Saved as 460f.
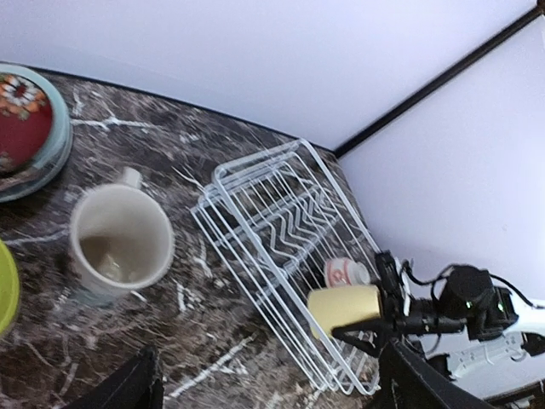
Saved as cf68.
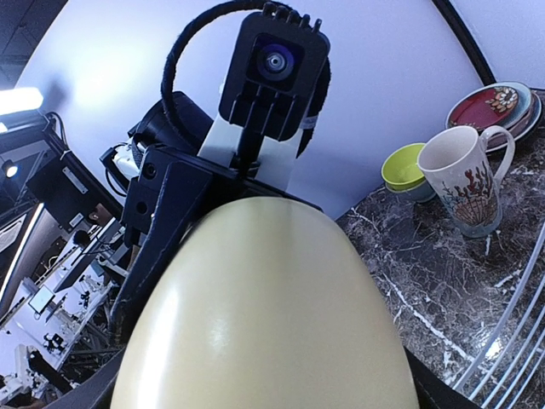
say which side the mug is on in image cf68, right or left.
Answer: right
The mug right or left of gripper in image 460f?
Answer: left
